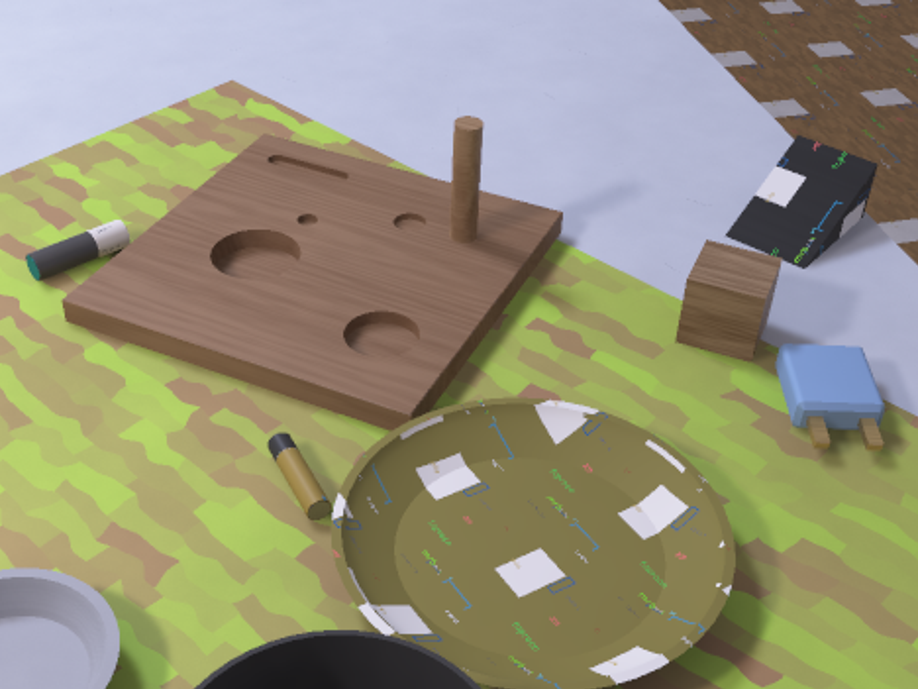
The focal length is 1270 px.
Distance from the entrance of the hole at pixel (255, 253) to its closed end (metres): 0.011 m
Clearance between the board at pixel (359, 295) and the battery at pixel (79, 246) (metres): 0.008 m
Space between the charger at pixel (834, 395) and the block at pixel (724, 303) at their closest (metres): 0.011 m
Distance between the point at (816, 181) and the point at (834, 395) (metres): 0.172 m
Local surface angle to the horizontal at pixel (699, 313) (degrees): 90°
